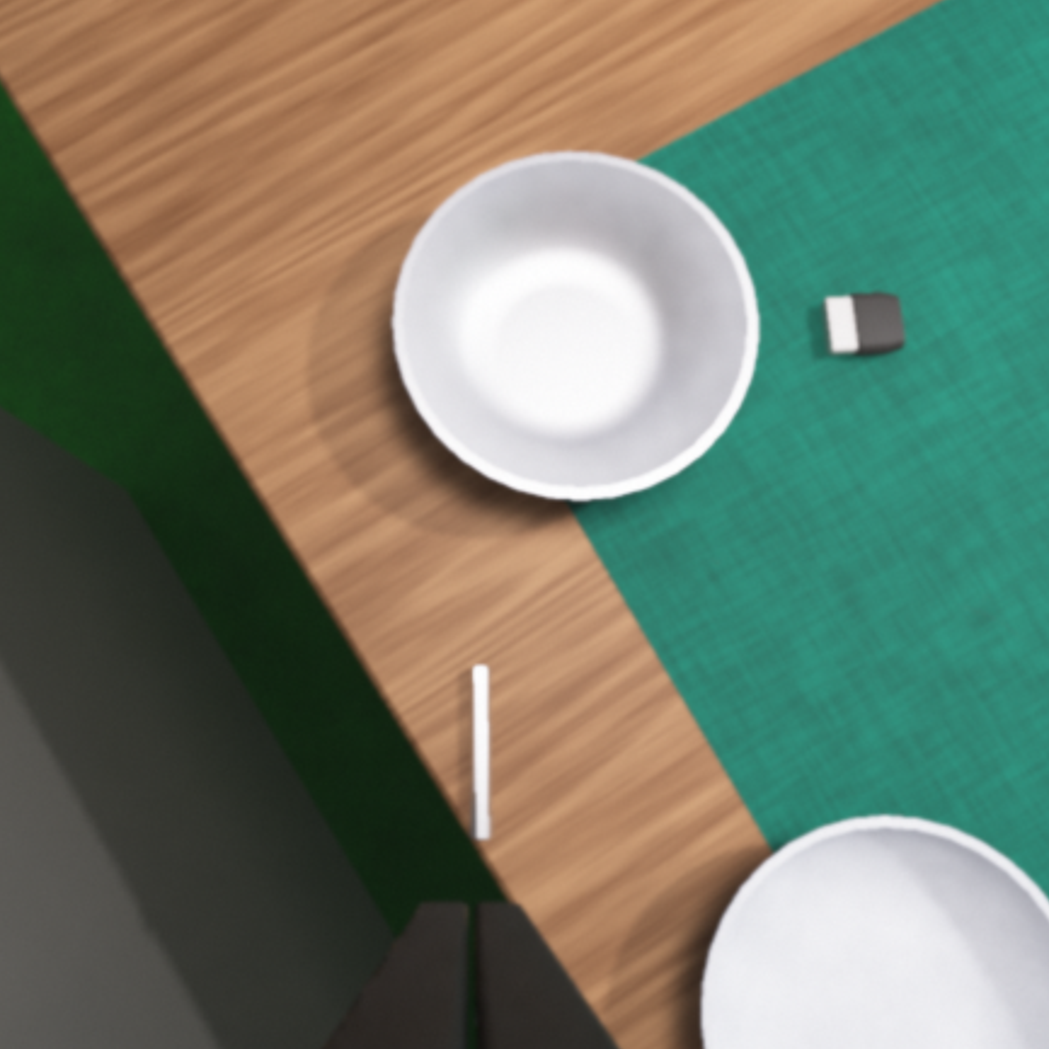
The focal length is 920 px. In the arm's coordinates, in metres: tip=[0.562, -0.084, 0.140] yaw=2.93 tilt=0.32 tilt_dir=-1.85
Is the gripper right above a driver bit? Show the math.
Driver bit: at (480, 752)
Going straight down, the gripper lands at: (456, 787)
Gap right in the image ≈ 0.008 m
Gap up in the image ≈ 0.013 m
Image right, in the arm's axes = (cos(yaw), sin(yaw)) = (cos(2.93), sin(2.93)) = (-0.978, 0.210)
Image up, in the arm's axes = (-sin(yaw), cos(yaw)) = (-0.210, -0.978)
Move = gap right × image right + gap up × image up = 0.008 × (-0.978, 0.210) + 0.013 × (-0.210, -0.978) = (-0.011, -0.011) m
New position = tip + move = (0.562, -0.084) + (-0.011, -0.011) = (0.551, -0.095) m
Distance to move = √((-0.011)² + (-0.011)²) = 0.016 m
Lined up (within 0.02 m)? 0.016 < 0.02, so yes
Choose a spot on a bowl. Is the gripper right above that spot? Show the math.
Bowl: at (897, 1023)
Going straight down, the gripper lands at: (456, 787)
Gap right in the image ≈ 0.151 m
Gap up in the image ≈ -0.078 m
Image right, in the arm's axes = (cos(yaw), sin(yaw)) = (cos(2.93), sin(2.93)) = (-0.978, 0.210)
Image up, in the arm's axes = (-sin(yaw), cos(yaw)) = (-0.210, -0.978)
Move = gap right × image right + gap up × image up = 0.151 × (-0.978, 0.210) + (-0.078) × (-0.210, -0.978) = (-0.131, 0.108) m
New position = tip + move = (0.562, -0.084) + (-0.131, 0.108) = (0.431, 0.024) m
Distance to move = √((-0.131)² + 0.108²) = 0.170 m
Lined up (within 0.02 m)? 0.170 ≥ 0.02, so no
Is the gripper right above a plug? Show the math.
Plug: at (863, 325)
Going straight down, the gripper lands at: (456, 787)
Gap right in the image ≈ 0.152 m
Gap up in the image ≈ 0.171 m
Image right, in the arm's axes = (cos(yaw), sin(yaw)) = (cos(2.93), sin(2.93)) = (-0.978, 0.210)
Image up, in the arm's axes = (-sin(yaw), cos(yaw)) = (-0.210, -0.978)
Move = gap right × image right + gap up × image up = 0.152 × (-0.978, 0.210) + 0.171 × (-0.210, -0.978) = (-0.185, -0.135) m
New position = tip + move = (0.562, -0.084) + (-0.185, -0.135) = (0.377, -0.219) m
Distance to move = √((-0.185)² + (-0.135)²) = 0.229 m
Lined up (within 0.02 m)? 0.229 ≥ 0.02, so no
